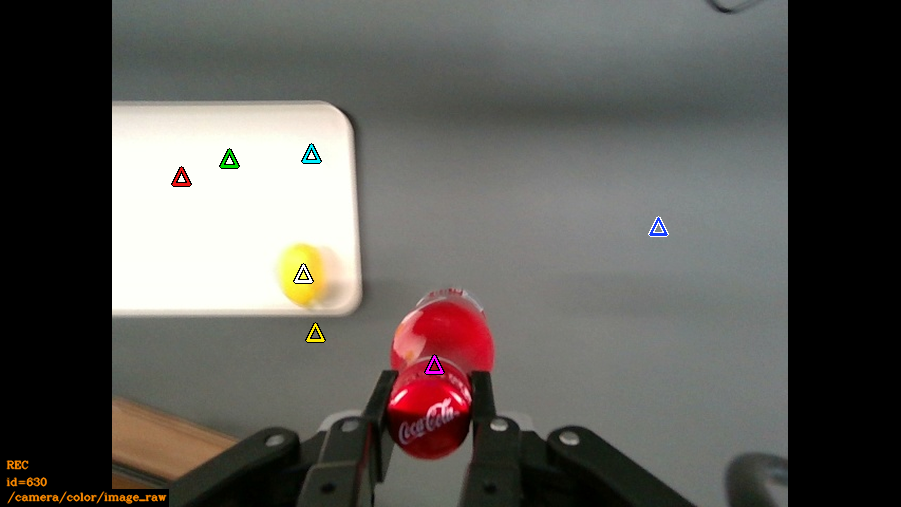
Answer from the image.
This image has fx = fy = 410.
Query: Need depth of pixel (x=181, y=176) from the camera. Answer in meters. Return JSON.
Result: {"answer_m": 0.508}
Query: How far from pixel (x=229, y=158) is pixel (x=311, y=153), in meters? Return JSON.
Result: {"answer_m": 0.103}
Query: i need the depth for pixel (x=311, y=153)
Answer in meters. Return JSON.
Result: {"answer_m": 0.502}
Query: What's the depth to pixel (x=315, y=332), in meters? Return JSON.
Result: {"answer_m": 0.549}
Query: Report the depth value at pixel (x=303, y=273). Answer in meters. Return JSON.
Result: {"answer_m": 0.480}
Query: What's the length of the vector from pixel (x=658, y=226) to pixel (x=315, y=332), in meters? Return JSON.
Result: {"answer_m": 0.475}
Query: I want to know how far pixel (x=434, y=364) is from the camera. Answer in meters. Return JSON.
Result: {"answer_m": 0.136}
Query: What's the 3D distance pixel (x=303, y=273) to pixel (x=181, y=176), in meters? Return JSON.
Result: {"answer_m": 0.207}
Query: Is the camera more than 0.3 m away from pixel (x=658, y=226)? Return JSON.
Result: {"answer": true}
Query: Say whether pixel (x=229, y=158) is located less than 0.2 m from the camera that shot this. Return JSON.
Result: {"answer": false}
